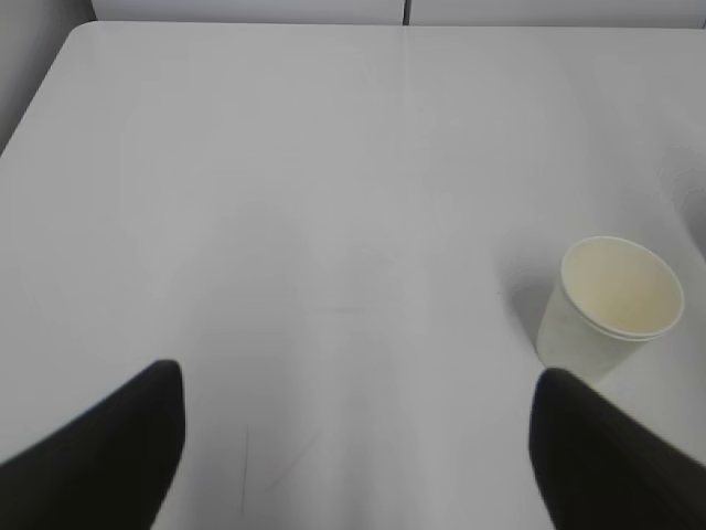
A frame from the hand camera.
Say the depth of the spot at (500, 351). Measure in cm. 38.6 centimetres
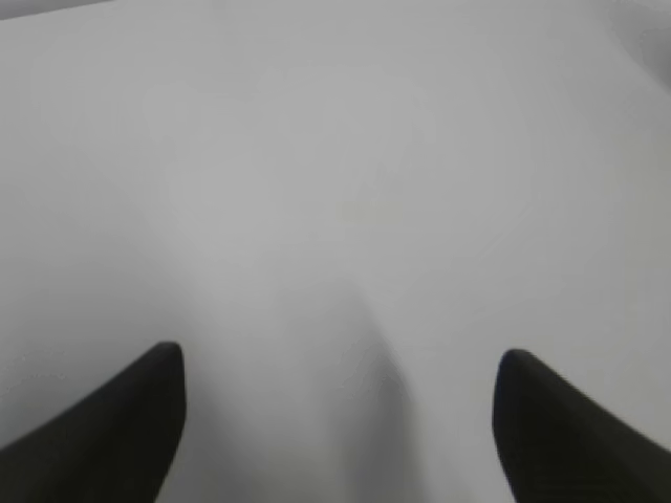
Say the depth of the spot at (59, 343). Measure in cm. 17.7 centimetres
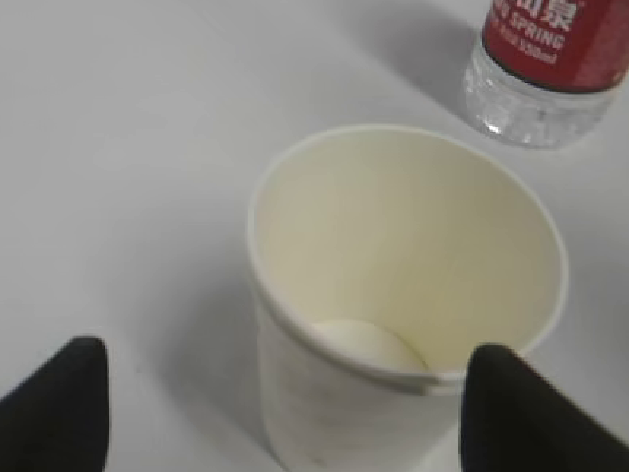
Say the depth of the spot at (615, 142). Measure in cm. 32.2 centimetres
